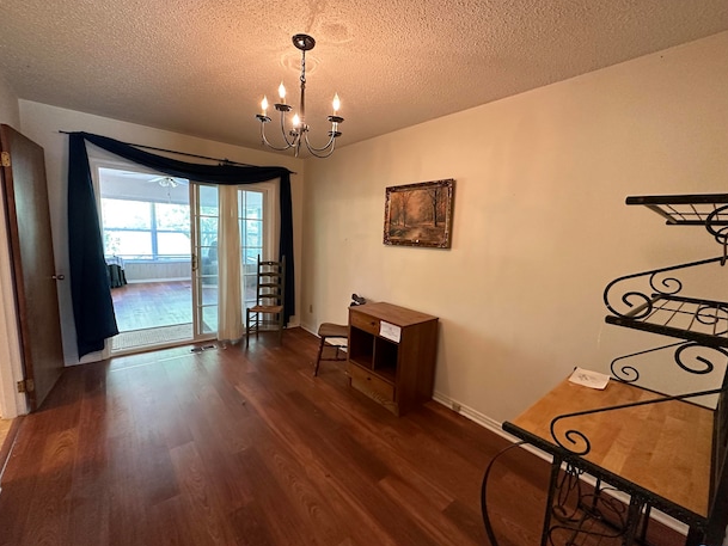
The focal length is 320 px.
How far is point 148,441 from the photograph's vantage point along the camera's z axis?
2.09 meters

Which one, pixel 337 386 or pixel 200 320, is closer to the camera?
pixel 337 386

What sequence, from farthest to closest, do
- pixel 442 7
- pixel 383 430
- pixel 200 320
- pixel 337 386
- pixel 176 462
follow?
1. pixel 200 320
2. pixel 337 386
3. pixel 383 430
4. pixel 176 462
5. pixel 442 7

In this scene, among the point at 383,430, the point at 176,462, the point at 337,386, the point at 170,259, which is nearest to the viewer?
the point at 176,462

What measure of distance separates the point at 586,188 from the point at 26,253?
3.82 m

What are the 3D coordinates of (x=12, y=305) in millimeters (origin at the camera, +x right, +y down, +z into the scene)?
(-2492, 231, 2224)

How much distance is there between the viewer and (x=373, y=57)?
1.83m

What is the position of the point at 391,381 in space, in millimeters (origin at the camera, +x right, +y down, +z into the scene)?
(225, 893, 2578)

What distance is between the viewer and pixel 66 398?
2544 mm

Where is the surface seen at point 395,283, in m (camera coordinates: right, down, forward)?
(0.31, 0.11, 3.17)

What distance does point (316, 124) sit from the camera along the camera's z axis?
299cm

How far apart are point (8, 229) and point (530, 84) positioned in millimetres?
3629

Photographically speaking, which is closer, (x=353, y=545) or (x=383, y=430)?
(x=353, y=545)

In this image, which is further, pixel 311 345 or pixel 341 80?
pixel 311 345

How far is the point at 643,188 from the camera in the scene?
5.54ft

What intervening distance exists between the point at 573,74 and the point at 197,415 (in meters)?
3.42

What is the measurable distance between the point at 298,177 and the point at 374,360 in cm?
292

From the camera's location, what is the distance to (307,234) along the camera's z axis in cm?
450

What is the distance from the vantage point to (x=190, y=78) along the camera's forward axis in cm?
215

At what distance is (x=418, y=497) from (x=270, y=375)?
183 centimetres

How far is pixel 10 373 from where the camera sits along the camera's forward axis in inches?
88.1

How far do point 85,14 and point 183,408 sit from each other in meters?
2.51

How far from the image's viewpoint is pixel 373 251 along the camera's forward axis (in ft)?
11.1
